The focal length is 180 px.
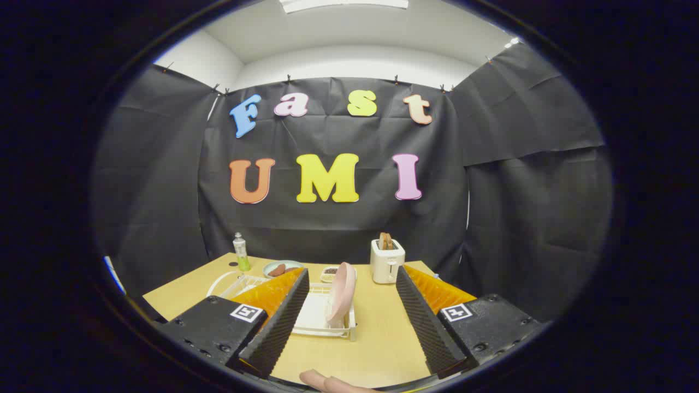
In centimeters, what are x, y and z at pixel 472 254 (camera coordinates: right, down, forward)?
(71.7, 37.8, 84.6)

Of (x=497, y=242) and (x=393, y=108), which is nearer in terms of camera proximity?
(x=497, y=242)

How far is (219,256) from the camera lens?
0.844 m

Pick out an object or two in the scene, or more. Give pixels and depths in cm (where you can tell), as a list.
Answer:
- green bottle (241, 252): 62.1 cm
- wooden table (383, 338)
- pink plate (341, 292)
- white dish rack (322, 327)
- small dish (330, 271): 73.6 cm
- white toaster (387, 261): 61.9 cm

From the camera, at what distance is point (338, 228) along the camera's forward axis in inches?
36.46

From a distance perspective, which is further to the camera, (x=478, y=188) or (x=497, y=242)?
(x=478, y=188)

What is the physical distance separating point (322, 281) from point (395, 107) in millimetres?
1200

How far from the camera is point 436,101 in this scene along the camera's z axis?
983 mm

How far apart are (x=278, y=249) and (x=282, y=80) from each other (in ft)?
4.368

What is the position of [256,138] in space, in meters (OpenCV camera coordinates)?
(-0.597, -0.437, 0.891)

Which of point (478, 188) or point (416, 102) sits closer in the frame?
point (478, 188)

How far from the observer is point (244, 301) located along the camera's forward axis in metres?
0.072

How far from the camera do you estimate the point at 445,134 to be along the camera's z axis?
0.982m

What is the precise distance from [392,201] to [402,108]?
27.76 inches

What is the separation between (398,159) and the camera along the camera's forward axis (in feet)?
3.135

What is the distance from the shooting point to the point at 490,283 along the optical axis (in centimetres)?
62.1

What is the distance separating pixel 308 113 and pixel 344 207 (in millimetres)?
690

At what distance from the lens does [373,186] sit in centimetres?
95.2
